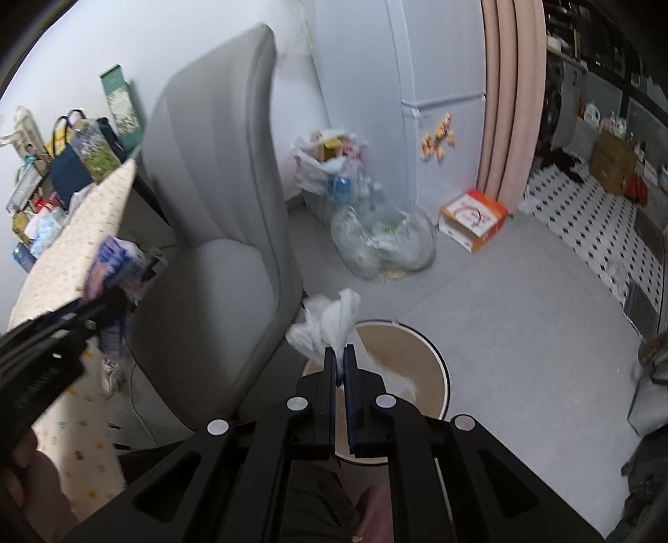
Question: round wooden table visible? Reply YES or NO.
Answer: NO

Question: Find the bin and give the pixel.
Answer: (418, 351)

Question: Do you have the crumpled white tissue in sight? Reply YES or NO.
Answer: YES

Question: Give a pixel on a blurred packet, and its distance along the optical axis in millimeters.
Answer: (113, 267), 107 millimetres

